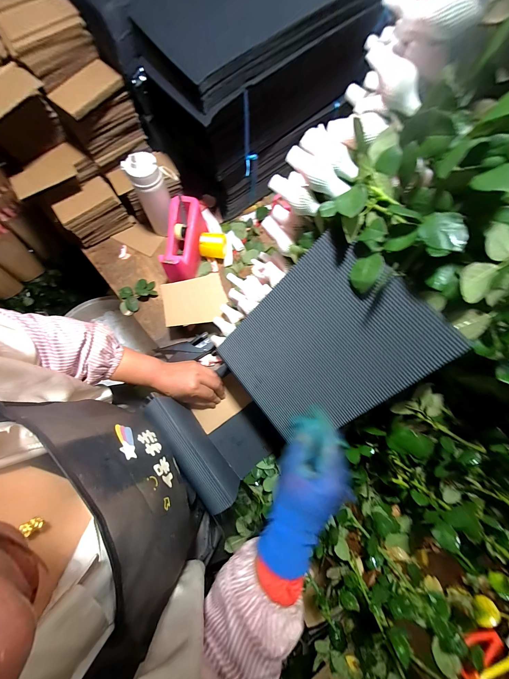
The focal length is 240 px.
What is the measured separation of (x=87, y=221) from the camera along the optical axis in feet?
2.06

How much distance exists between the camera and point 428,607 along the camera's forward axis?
1.461ft

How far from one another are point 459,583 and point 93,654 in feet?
2.23

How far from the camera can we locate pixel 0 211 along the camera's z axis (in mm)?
1067

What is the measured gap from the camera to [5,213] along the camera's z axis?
1.06 m

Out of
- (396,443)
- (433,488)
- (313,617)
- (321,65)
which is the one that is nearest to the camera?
(396,443)

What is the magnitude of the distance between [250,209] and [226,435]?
0.62 metres

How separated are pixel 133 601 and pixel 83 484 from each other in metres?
0.11

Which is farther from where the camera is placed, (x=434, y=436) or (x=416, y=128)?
(x=434, y=436)

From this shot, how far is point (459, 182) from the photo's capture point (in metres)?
0.26

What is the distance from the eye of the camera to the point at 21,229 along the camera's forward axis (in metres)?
1.12

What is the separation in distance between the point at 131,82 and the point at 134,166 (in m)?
0.19

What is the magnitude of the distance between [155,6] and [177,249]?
1.375 feet

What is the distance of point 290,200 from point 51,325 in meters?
0.40

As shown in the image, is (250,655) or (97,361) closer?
(250,655)

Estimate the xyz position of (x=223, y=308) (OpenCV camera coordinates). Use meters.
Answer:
(-0.073, -0.068, 0.550)

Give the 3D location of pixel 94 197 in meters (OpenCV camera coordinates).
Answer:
(-0.403, -0.354, 0.609)

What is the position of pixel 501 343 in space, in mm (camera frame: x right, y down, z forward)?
(283, 7, 284)

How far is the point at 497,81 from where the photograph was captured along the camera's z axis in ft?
0.86

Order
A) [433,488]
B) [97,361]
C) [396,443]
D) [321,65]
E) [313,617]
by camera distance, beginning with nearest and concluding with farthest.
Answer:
[396,443] → [97,361] → [433,488] → [321,65] → [313,617]

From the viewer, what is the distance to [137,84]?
1.785ft

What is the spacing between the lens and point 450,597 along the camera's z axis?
18.35 inches

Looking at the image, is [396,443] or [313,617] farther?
[313,617]
